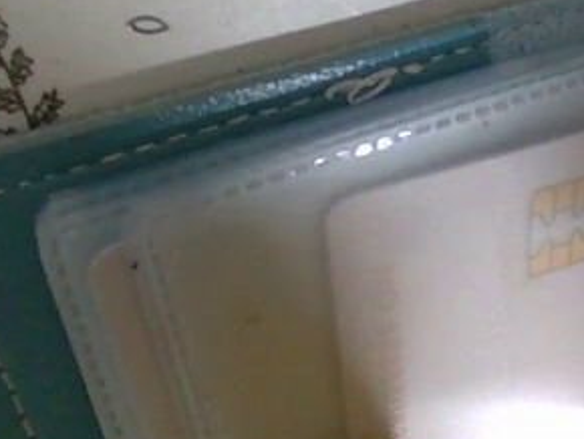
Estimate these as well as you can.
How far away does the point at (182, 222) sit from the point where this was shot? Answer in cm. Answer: The point at (182, 222) lies at roughly 7 centimetres from the camera.
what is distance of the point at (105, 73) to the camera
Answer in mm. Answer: The camera is separated from the point at (105, 73) by 70 millimetres.
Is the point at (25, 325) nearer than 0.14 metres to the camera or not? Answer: Yes.
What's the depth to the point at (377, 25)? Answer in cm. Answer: The point at (377, 25) lies at roughly 8 centimetres from the camera.
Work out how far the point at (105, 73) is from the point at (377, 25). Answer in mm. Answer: The segment joining the point at (105, 73) and the point at (377, 25) has a length of 27 millimetres.
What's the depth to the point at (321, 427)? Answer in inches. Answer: From the viewpoint of this photo, the point at (321, 427) is 3 inches away.
